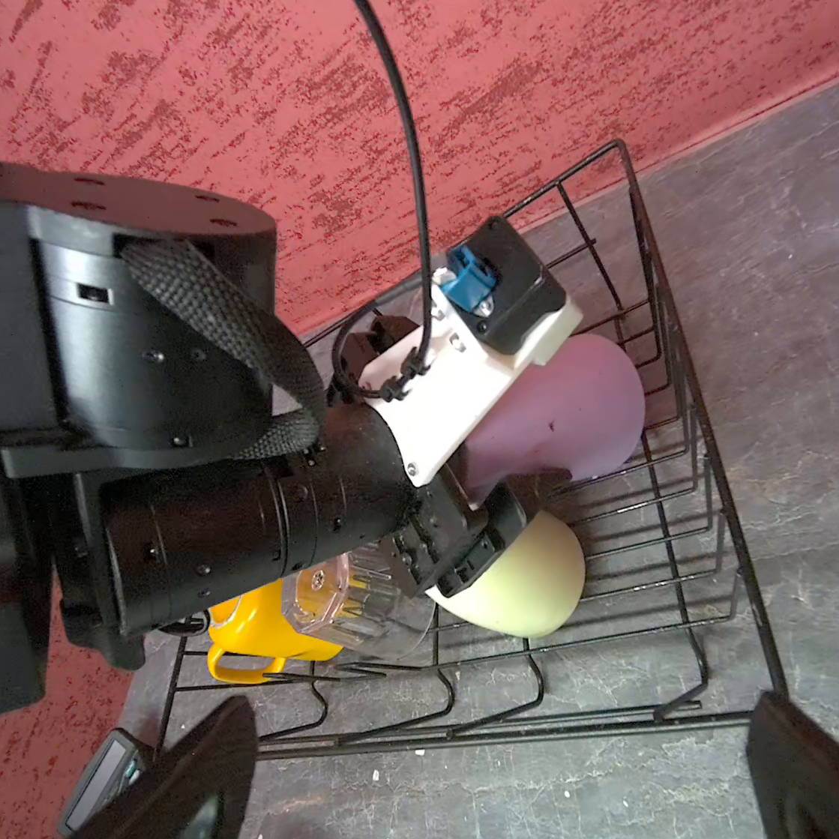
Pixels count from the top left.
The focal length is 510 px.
the yellow mug offset left or right of the gripper: Left 0.19 m.
the dish rack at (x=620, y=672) left-right offset from the gripper axis: Right 0.08 m.
depth at the dish rack: 0.33 m.
